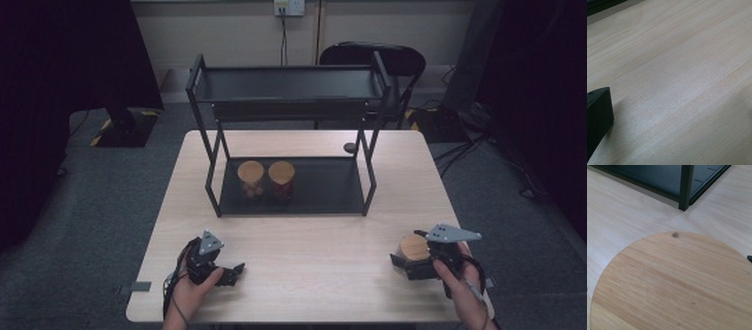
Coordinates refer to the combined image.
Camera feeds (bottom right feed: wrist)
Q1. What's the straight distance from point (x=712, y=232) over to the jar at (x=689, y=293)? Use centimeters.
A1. about 14.8 cm

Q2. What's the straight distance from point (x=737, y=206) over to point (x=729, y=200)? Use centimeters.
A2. about 1.5 cm

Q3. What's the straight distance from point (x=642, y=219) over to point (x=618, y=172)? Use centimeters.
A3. about 10.8 cm

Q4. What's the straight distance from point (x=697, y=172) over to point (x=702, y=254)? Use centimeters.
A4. about 22.1 cm

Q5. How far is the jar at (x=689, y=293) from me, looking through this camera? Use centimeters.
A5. about 6.4 cm

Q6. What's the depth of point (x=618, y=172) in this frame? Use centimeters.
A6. about 26.1 cm

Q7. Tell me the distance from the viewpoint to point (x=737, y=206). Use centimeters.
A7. about 23.2 cm

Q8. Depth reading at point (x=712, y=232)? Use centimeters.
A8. about 20.2 cm

